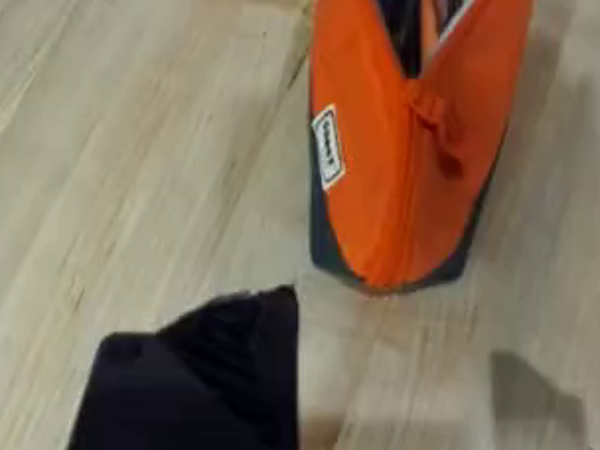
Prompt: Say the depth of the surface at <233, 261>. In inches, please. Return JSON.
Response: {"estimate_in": 14.6}

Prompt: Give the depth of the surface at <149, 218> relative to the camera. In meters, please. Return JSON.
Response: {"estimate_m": 0.378}

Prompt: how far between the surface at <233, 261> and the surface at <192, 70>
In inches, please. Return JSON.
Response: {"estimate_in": 4.6}

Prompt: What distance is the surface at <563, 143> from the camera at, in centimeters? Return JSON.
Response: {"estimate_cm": 39.2}

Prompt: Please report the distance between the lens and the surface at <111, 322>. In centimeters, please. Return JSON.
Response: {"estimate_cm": 35.9}

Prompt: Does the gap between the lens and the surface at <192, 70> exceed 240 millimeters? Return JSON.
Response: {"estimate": true}

